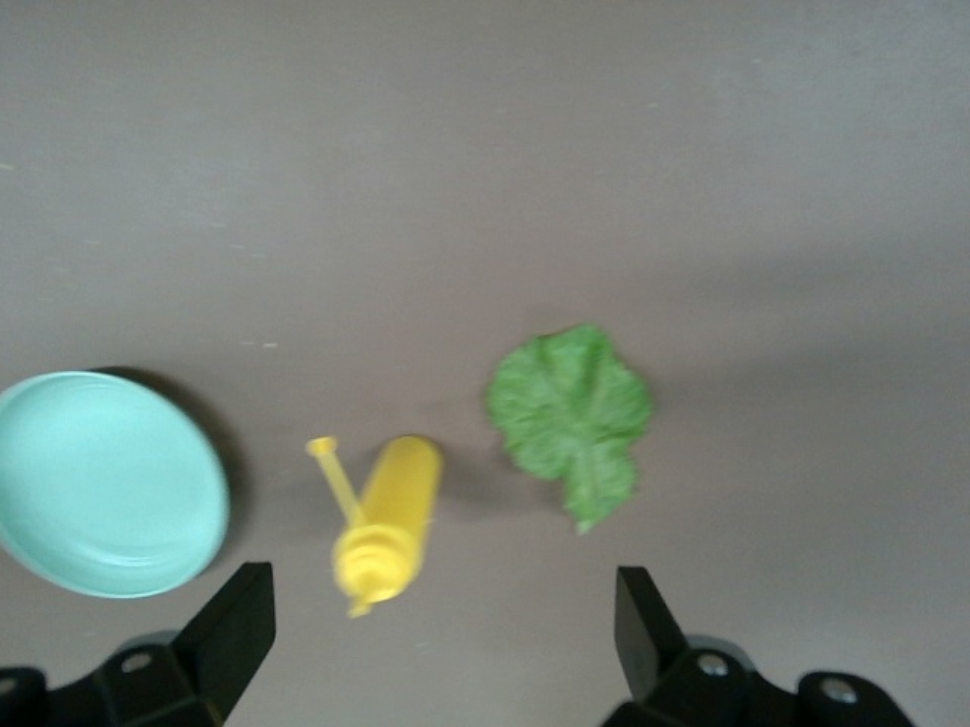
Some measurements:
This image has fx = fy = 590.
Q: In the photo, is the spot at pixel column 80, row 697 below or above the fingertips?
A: below
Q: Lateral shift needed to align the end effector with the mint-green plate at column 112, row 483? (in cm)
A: 29.8 cm left
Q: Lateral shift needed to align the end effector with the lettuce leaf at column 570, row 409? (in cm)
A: 7.6 cm right
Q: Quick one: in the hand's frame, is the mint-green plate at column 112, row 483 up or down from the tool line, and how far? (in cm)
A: 7.5 cm down
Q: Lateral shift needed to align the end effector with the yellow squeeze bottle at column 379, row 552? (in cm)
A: 4.8 cm left
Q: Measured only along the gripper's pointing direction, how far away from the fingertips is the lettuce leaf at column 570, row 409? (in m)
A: 0.285 m
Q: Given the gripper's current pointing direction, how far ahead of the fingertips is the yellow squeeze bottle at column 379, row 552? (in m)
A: 0.156 m
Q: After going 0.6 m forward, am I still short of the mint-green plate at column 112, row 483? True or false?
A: false
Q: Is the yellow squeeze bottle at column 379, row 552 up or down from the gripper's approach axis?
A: down
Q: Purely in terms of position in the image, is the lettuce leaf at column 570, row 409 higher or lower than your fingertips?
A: higher
